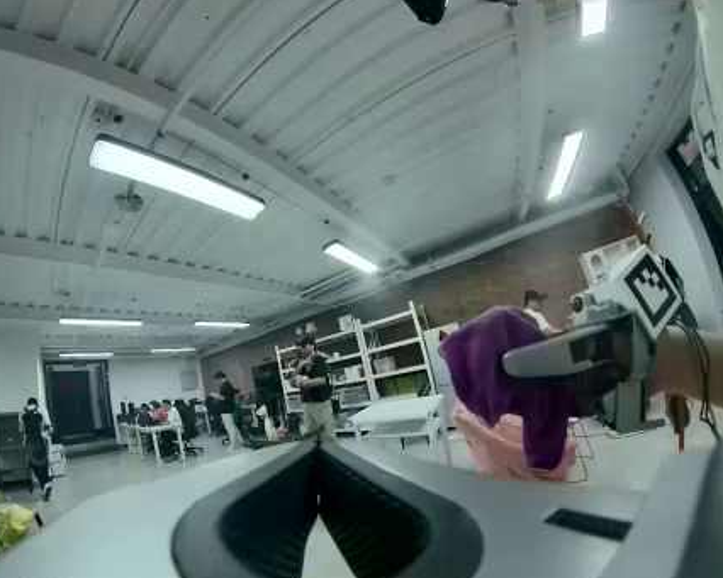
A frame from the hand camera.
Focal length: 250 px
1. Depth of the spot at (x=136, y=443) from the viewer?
381.3 cm
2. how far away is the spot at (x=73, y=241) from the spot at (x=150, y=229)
83.9 cm
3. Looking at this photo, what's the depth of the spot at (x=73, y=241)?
152.9 cm
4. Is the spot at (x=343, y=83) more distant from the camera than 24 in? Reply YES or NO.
YES
